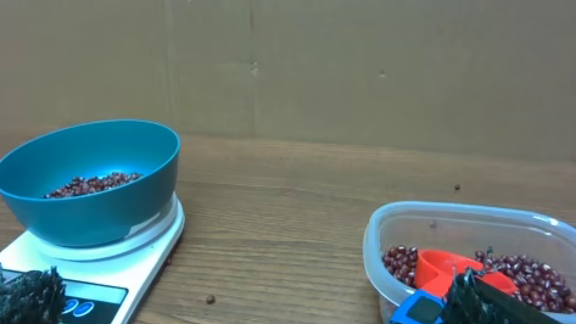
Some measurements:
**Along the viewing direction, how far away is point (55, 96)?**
About 69.4 centimetres

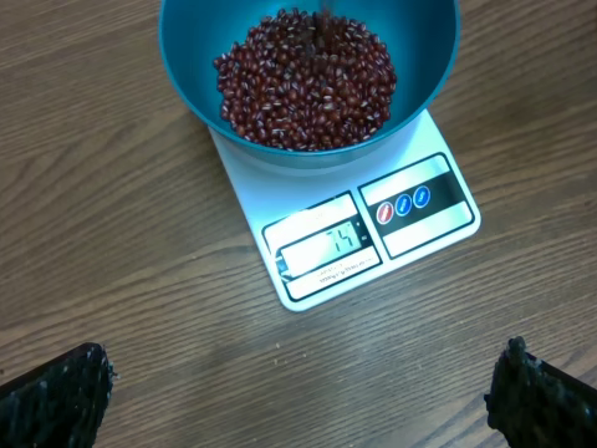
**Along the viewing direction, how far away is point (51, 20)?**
About 35.5 centimetres

